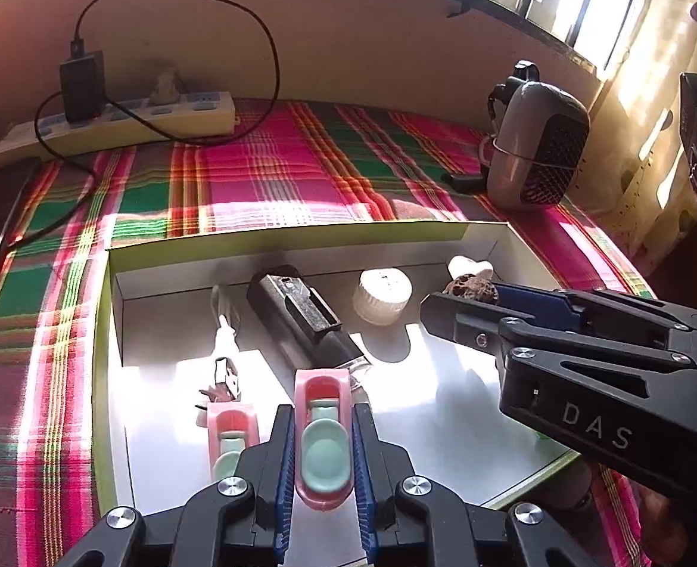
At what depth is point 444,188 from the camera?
33.5 cm

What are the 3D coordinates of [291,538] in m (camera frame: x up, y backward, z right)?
(-0.091, -0.107, -0.019)

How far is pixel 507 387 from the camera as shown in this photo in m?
0.09

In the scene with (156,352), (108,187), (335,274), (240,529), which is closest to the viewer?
(240,529)

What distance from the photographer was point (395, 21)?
0.39m

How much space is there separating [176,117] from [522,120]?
30.4 cm

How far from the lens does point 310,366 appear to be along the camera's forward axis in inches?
5.74

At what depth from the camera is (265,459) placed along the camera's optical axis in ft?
0.27

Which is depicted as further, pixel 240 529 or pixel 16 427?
pixel 16 427

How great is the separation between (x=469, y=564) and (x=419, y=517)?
19 mm

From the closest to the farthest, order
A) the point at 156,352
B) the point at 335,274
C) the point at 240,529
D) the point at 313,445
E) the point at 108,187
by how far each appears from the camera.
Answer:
the point at 240,529, the point at 313,445, the point at 156,352, the point at 335,274, the point at 108,187

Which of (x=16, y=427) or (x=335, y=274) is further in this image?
(x=335, y=274)

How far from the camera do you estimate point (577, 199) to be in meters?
0.67

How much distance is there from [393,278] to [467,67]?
45.5 centimetres

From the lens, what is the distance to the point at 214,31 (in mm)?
334

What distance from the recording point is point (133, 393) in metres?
0.13

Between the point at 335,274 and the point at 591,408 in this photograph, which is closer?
the point at 591,408

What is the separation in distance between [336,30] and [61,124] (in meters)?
0.33

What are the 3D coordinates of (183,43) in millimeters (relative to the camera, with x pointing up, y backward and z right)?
(287, -329, -182)

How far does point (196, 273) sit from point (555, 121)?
30.7cm

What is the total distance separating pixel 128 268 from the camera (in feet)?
0.49

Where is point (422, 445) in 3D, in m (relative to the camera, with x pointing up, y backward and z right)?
(-0.070, -0.147, 0.033)

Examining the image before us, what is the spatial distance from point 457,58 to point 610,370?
521 millimetres
